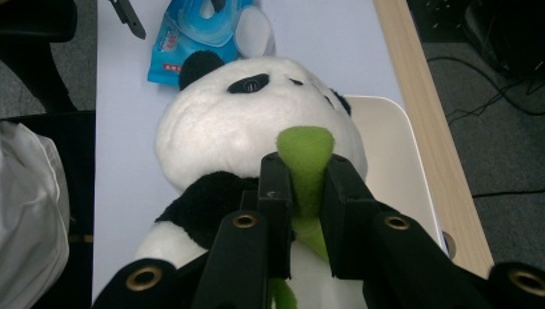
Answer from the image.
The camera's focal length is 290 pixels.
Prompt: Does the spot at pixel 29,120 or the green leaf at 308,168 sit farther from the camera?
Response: It's the spot at pixel 29,120.

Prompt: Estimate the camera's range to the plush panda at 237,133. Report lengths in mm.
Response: Roughly 135 millimeters.

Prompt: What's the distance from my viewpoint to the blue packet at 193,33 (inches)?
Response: Looks like 16.3 inches.

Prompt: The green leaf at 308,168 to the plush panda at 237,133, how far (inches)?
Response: It comes to 2.0 inches.

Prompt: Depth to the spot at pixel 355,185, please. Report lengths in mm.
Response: That's 81 millimeters.

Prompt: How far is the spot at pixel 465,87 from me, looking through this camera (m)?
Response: 1.445 meters from the camera.

